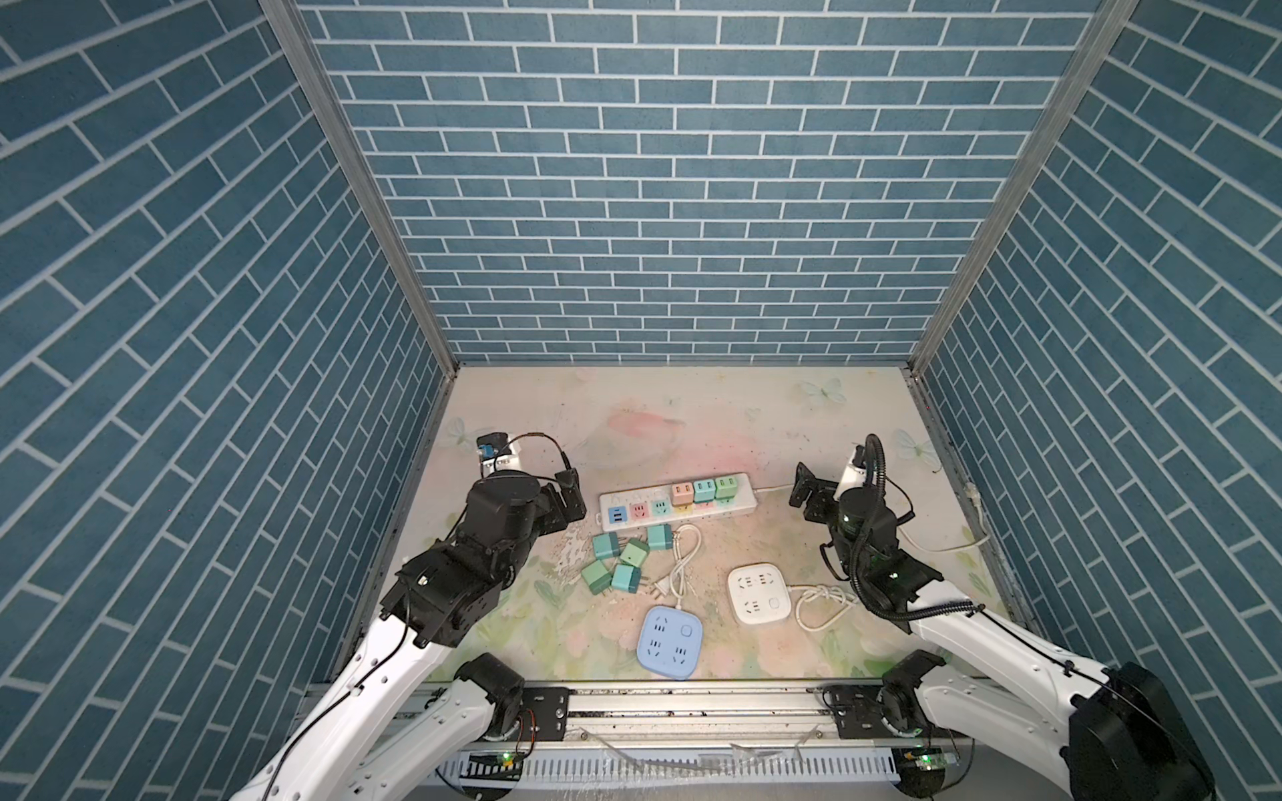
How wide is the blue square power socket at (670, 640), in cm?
10.6
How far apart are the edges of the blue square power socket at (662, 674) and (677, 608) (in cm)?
10.2
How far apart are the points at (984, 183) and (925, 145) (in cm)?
15.7
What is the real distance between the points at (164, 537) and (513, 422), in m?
0.62
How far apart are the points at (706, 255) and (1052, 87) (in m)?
0.63
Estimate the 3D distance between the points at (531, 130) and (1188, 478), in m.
1.08
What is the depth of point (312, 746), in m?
0.40
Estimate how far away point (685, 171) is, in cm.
90.3
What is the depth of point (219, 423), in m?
0.62
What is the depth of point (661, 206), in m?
0.95
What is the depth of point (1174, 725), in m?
0.42
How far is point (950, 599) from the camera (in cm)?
56.9
